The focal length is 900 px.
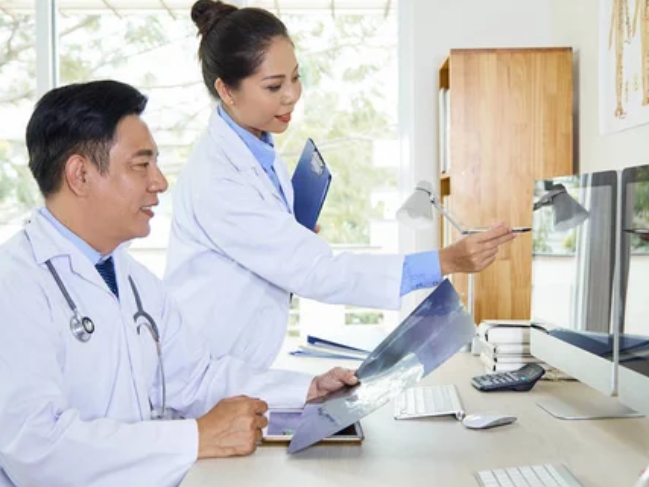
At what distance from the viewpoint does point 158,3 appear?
4061 mm

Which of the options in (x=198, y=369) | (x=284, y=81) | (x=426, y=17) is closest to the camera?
(x=198, y=369)

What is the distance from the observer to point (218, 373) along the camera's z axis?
1744 millimetres

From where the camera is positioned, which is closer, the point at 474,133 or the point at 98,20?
the point at 474,133

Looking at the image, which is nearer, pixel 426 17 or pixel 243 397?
pixel 243 397

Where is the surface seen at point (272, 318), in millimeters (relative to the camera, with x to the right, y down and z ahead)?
(-117, 171, 2059)

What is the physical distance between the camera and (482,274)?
3016mm

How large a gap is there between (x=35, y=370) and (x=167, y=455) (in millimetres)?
229

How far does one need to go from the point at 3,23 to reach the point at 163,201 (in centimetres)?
108

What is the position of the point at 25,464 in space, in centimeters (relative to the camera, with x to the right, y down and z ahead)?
(-42, 31, 127)

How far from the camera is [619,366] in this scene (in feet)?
4.68

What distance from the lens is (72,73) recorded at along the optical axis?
409 cm

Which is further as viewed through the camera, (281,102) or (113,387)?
(281,102)

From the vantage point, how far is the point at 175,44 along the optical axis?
408cm

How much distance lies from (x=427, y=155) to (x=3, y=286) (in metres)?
2.63

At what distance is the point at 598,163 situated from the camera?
2868 mm

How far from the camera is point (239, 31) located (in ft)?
6.73

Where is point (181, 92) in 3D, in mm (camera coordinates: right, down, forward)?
(-645, -683, 4081)

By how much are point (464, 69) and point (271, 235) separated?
4.63 feet

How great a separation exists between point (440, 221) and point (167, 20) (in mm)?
1539

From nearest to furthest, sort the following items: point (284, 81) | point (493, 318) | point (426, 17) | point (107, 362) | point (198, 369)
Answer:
point (107, 362) < point (198, 369) < point (284, 81) < point (493, 318) < point (426, 17)

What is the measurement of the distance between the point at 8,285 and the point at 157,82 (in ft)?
9.37

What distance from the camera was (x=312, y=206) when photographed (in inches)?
90.4
